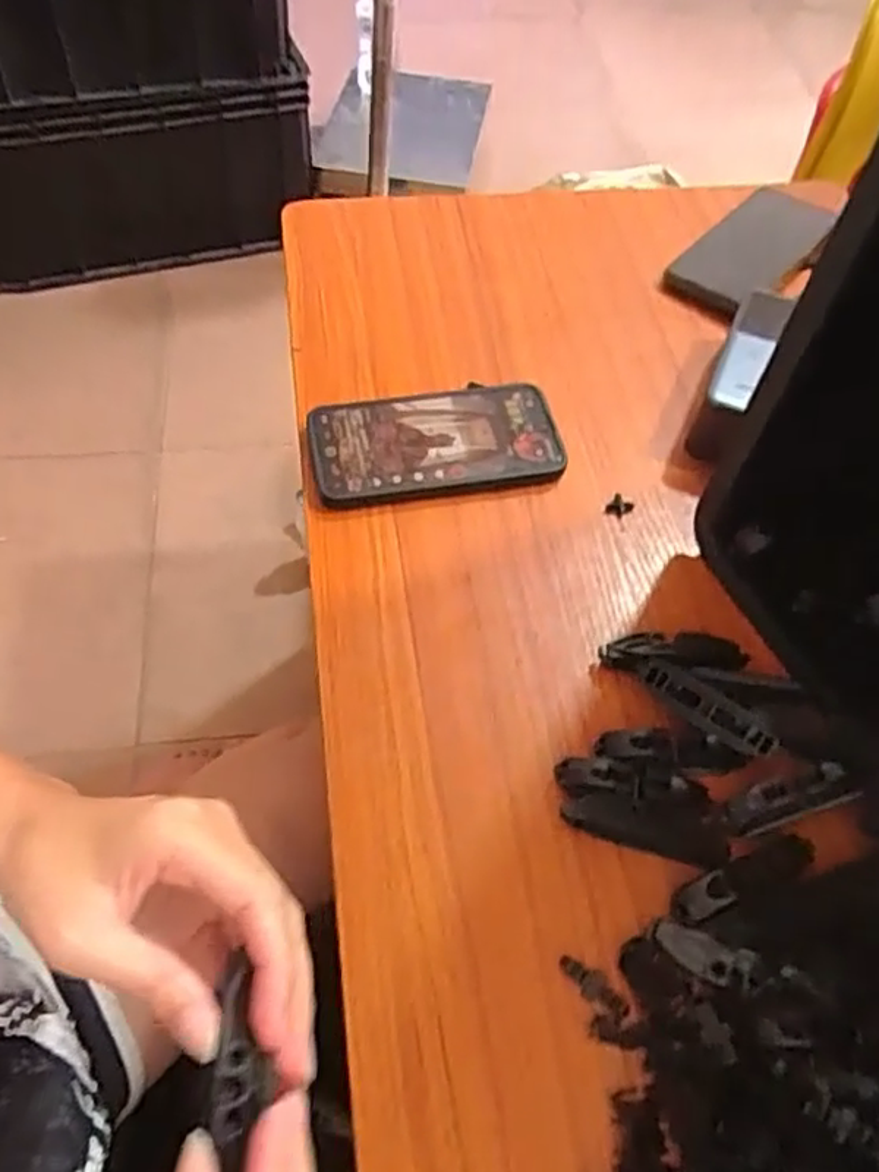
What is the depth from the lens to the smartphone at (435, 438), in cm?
55.9
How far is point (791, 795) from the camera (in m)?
0.416
